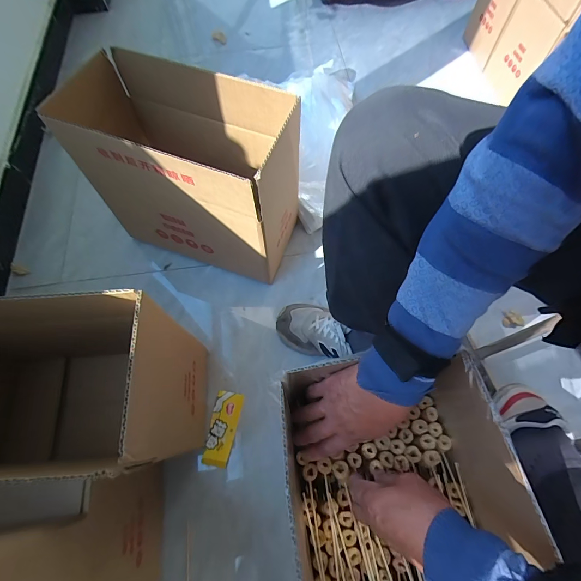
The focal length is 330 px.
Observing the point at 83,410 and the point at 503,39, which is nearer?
the point at 83,410

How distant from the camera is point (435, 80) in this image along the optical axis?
3.580ft

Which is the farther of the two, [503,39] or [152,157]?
[503,39]

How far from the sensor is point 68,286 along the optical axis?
74.7 centimetres

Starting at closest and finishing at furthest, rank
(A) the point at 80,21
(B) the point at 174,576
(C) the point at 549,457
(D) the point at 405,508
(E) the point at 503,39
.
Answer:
(D) the point at 405,508 < (C) the point at 549,457 < (B) the point at 174,576 < (E) the point at 503,39 < (A) the point at 80,21

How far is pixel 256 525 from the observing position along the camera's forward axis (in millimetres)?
569

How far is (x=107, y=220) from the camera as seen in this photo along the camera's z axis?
2.656ft

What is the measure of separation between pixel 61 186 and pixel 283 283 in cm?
59.6

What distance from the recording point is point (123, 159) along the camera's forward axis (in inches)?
20.72

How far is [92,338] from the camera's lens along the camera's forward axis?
0.682m

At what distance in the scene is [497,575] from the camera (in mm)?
230

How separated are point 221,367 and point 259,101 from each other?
501 mm

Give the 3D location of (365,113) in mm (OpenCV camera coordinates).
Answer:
(65, -153, 288)

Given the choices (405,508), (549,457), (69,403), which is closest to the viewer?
(405,508)

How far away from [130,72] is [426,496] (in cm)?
77.5

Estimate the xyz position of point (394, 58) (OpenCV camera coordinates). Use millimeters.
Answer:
(353, -791, 1130)

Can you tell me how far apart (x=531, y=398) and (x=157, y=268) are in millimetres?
778

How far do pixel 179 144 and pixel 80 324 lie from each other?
0.426m

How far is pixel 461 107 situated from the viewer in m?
0.297

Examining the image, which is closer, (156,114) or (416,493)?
(416,493)

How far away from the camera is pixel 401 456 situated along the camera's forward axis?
0.423 m

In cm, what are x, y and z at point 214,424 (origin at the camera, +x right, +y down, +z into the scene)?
(-14.5, 25.6, 63.6)

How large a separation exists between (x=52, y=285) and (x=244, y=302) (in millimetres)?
445
